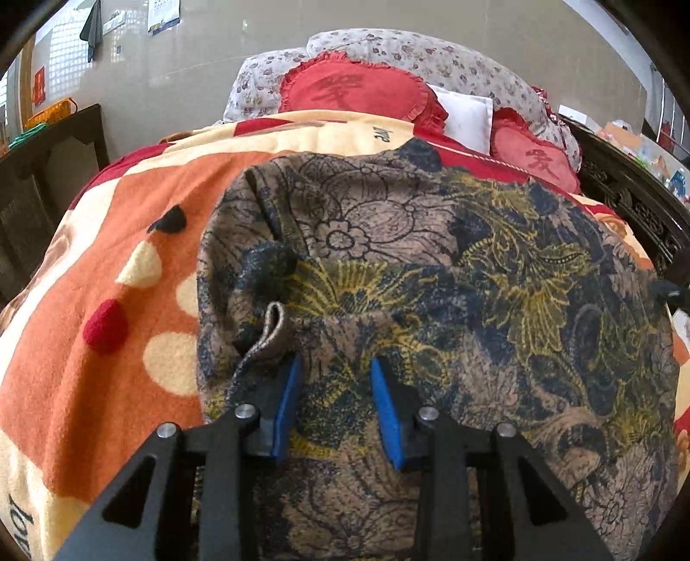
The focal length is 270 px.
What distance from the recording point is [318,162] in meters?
0.14

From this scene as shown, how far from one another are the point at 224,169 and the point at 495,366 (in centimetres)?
22.4

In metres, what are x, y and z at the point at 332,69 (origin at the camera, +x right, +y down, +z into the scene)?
(-0.002, -0.573, 0.490)

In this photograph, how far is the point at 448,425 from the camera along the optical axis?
0.222 feet

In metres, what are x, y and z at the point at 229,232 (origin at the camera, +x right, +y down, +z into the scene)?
(-0.050, -0.030, 0.118)

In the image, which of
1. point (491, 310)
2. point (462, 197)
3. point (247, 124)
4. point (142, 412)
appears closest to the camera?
point (142, 412)

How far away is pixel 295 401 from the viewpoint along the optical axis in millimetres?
90

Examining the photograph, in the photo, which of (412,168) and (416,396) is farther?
(412,168)

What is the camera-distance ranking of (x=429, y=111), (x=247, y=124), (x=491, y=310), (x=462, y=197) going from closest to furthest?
(x=491, y=310) → (x=462, y=197) → (x=247, y=124) → (x=429, y=111)

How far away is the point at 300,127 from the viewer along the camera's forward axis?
9.15 inches

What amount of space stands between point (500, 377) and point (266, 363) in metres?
0.11

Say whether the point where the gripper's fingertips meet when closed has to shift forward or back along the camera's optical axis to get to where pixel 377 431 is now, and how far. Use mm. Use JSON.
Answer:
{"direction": "back", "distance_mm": 38}

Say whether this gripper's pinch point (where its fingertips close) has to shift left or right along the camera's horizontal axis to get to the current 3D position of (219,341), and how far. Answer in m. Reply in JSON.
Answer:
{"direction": "left", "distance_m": 0.041}

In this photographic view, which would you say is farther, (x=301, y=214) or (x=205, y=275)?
(x=301, y=214)

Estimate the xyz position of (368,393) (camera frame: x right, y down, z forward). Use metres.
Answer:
(0.014, 0.040, 0.102)

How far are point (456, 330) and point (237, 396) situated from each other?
10.4 centimetres

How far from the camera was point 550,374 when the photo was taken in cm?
10.6

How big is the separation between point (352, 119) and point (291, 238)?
28.6cm

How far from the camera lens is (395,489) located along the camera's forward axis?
3.11 inches

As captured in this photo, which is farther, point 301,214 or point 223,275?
point 301,214

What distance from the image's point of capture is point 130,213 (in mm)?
158

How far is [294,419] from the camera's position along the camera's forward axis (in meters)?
0.09

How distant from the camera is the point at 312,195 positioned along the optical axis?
0.470ft

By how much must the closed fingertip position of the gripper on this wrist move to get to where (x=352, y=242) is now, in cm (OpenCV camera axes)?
(1.0, -6.3, 1.0)

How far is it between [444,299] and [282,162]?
11.6 cm

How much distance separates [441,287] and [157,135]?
4.654ft

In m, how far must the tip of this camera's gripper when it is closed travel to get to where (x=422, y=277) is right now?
0.07
